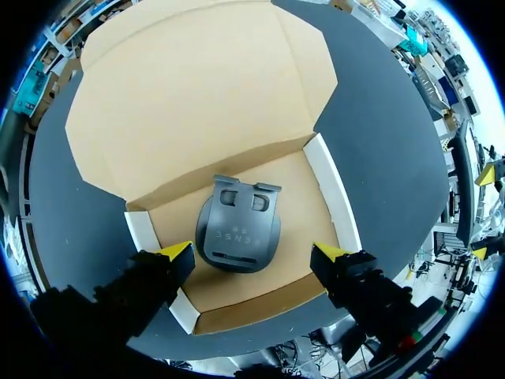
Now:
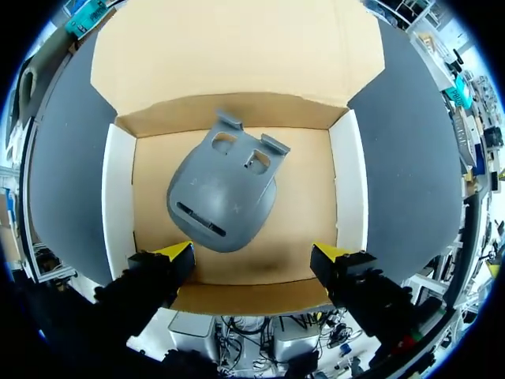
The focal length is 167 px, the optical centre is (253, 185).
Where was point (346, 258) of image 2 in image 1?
on the gripper
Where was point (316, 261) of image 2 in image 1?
on the gripper
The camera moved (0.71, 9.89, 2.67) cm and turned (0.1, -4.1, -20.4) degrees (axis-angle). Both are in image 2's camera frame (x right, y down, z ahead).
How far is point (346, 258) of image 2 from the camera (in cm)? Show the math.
In image 1: it moves with the camera, so can't triangulate
Depth ~ 6.9 cm
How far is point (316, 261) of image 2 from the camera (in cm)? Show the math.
In image 1: it moves with the camera, so can't triangulate
Depth ~ 9.1 cm
